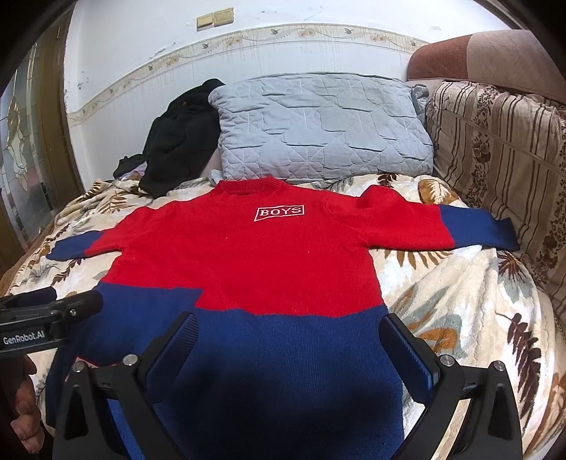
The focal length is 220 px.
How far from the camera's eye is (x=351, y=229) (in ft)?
1.016

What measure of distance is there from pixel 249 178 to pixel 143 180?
1.336 feet

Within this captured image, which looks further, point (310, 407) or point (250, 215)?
point (250, 215)

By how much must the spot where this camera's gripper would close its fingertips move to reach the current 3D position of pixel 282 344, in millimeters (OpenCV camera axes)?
(-6, 49, 52)

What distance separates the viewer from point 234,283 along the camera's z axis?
9.88 inches

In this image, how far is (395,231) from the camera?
11.71 inches

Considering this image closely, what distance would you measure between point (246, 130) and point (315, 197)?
0.793 feet

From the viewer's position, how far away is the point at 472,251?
0.234 meters

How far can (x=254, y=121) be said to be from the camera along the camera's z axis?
463 millimetres

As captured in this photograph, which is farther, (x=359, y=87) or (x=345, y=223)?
(x=359, y=87)

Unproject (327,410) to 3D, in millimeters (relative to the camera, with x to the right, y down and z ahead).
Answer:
(30, 120, 127)

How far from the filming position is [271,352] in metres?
0.175

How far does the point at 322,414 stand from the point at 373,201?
0.322 meters

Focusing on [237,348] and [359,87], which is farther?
[359,87]

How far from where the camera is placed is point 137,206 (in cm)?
51.3

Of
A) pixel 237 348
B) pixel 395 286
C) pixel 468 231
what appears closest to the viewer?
pixel 237 348

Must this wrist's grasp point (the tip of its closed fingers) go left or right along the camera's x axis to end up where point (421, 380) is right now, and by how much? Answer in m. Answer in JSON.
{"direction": "right", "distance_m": 0.050}

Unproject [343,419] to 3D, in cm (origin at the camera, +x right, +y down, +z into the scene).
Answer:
(4.1, 12.5, 11.9)

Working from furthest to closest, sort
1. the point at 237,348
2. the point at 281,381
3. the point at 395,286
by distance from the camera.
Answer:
the point at 395,286 > the point at 237,348 > the point at 281,381

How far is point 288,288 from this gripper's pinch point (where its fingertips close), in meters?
0.111

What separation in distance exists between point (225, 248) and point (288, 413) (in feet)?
0.781

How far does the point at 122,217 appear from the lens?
0.461 metres

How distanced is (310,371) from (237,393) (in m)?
0.062

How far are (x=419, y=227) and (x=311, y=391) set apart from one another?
0.944 feet

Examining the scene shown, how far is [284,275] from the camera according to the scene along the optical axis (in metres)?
0.257

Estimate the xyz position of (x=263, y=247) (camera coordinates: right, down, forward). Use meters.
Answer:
(-0.034, -0.002, 0.306)

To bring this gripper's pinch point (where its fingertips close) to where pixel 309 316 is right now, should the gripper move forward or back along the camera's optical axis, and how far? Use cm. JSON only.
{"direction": "forward", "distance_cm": 7.6}
